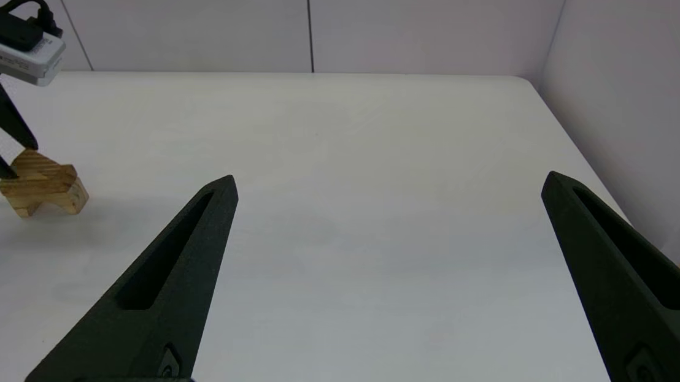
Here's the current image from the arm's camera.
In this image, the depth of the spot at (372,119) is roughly 605 mm.
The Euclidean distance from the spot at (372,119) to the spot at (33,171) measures 449 mm.
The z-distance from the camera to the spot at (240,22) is 656 mm.
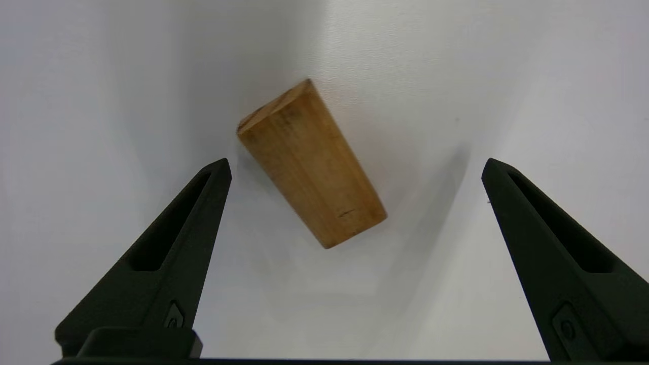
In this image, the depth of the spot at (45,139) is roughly 149 mm.
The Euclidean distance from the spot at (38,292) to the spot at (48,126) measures 107 mm.
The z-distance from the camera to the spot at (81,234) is 173 mm.
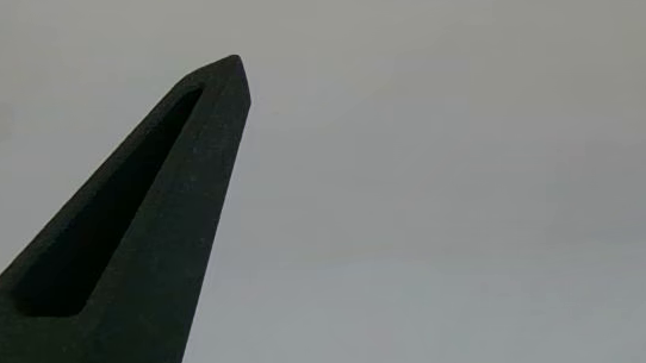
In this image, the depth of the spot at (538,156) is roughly 427 mm.
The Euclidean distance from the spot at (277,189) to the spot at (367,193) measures 49 mm.
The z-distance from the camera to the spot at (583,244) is 385 mm.
